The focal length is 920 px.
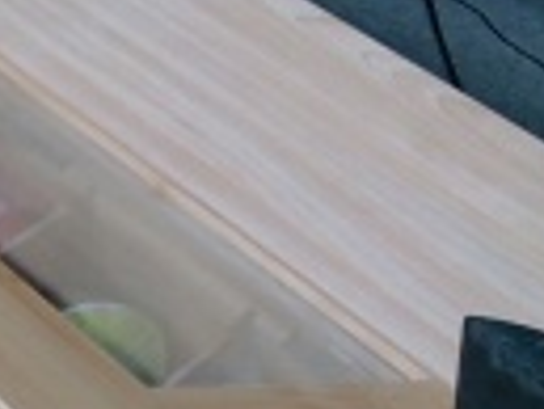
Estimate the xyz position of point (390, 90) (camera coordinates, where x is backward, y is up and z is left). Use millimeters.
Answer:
(-494, 57, -58)

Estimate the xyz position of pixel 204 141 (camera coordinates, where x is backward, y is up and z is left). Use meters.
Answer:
(-0.441, 0.029, 0.033)

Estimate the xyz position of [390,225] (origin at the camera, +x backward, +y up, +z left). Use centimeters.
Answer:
(-42.6, -1.1, -5.2)

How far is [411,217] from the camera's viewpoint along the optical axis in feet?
1.42

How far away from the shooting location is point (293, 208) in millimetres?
421

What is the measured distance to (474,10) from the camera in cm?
179.1

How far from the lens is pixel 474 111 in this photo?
0.50m

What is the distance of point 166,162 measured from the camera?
0.43 meters

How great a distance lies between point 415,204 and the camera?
440 millimetres

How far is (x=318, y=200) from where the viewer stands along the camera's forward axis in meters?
0.43

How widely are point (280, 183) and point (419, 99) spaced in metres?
0.10

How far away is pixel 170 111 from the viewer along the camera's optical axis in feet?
1.48

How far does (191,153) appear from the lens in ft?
1.42
